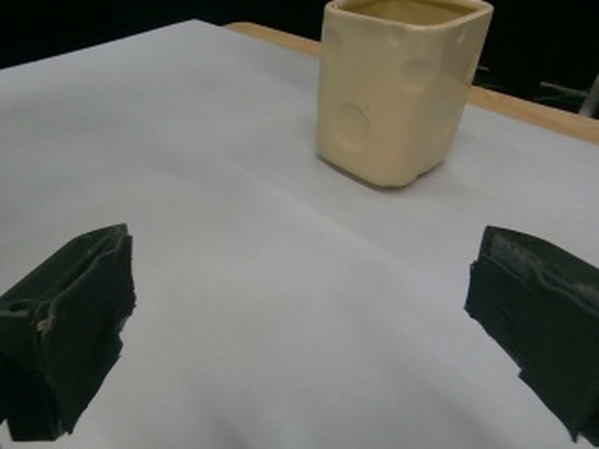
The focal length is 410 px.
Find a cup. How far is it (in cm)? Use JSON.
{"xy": [401, 45], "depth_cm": 21.8}
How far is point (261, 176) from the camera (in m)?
0.303
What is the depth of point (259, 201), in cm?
28.0
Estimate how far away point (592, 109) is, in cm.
136.5
